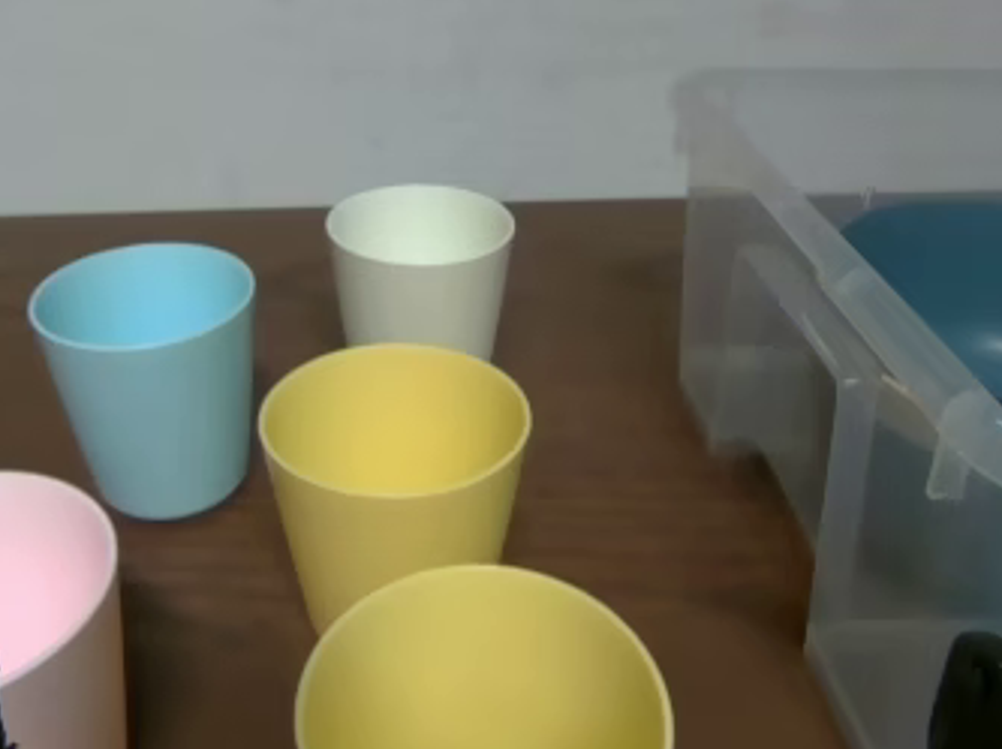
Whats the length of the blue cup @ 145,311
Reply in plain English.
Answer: The actual length of the blue cup @ 145,311 is close to 10.2 centimeters.
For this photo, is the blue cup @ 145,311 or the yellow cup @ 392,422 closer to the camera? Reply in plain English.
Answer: Comparing how far the blue cup @ 145,311 and the yellow cup @ 392,422 are from the camera, the nearer is the yellow cup.
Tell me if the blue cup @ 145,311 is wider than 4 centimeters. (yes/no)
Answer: yes
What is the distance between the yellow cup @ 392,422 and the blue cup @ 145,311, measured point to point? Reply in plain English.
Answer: Taking depth into account, the yellow cup @ 392,422 and the blue cup @ 145,311 are 11.9 centimeters apart.
